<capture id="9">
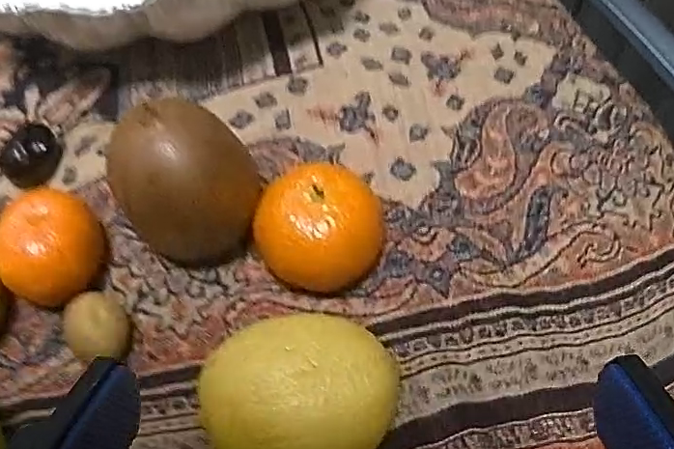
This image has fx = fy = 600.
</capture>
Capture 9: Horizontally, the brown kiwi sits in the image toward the left.
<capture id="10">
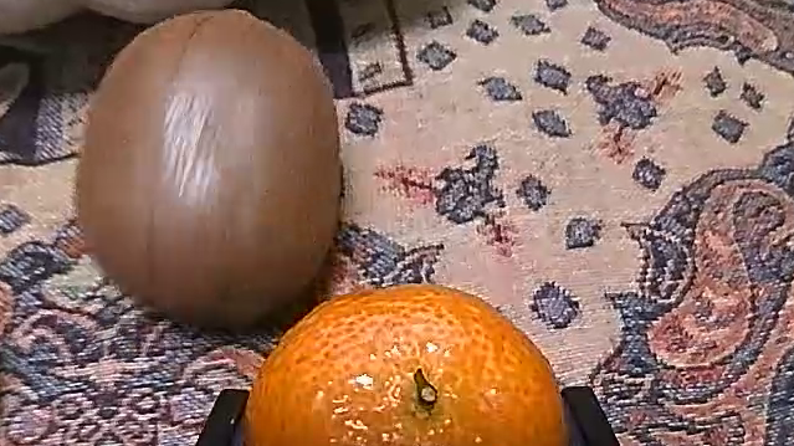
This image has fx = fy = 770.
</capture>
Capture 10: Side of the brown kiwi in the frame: left.
